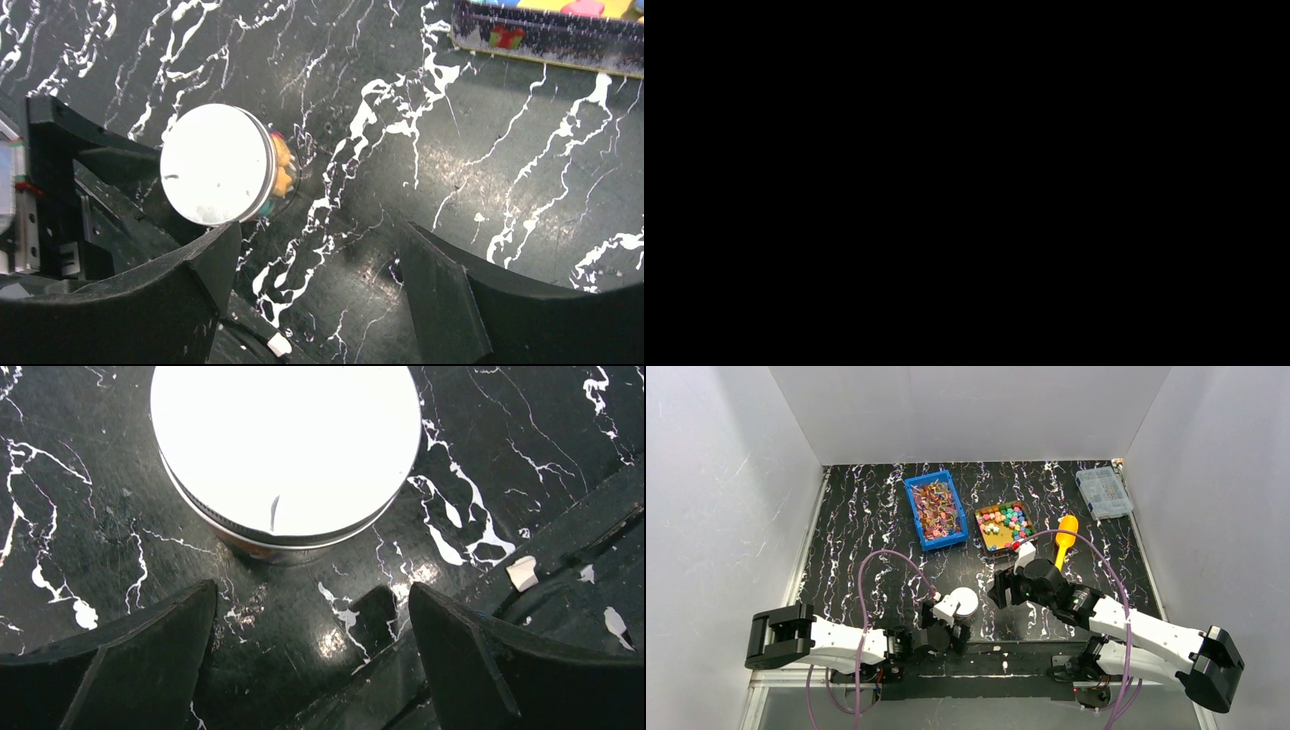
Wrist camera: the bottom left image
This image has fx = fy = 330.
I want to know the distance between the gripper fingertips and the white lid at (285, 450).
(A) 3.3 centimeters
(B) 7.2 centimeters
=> B
